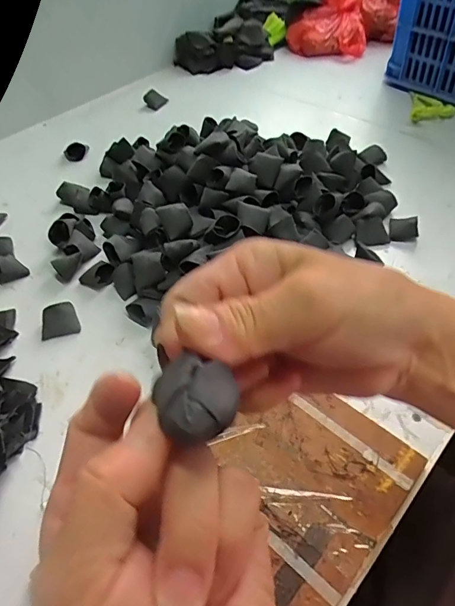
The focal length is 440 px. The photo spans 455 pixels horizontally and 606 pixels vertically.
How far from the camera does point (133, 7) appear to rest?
115.4 cm

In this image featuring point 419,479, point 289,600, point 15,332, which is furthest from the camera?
point 15,332

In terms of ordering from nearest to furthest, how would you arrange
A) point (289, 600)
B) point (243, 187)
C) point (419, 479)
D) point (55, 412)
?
point (289, 600)
point (419, 479)
point (55, 412)
point (243, 187)

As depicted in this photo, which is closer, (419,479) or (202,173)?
(419,479)

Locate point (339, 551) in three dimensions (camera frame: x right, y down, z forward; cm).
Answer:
(8.3, 18.4, 32.6)

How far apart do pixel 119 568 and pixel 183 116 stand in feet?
2.749

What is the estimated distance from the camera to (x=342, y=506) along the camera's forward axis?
0.347 meters

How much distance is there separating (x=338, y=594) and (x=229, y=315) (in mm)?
264

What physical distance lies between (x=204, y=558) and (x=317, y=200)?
0.520m

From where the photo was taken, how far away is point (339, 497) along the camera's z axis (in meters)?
0.351

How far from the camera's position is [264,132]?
0.875 metres

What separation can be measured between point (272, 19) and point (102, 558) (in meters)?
1.161

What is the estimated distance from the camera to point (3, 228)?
633 millimetres

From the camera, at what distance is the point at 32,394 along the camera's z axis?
0.441m

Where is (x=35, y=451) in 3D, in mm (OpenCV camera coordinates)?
(-176, 137, 405)

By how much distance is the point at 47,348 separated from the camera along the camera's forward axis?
48.4 cm

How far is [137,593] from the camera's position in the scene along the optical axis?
0.370ft

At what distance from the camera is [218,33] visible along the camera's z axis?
96.1 cm

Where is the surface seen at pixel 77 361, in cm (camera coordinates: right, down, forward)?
(-16.1, 6.3, 47.4)

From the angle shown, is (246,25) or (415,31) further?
(246,25)

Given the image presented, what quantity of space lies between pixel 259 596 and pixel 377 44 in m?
1.100

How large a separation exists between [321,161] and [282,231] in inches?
6.77

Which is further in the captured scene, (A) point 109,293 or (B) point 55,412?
(A) point 109,293
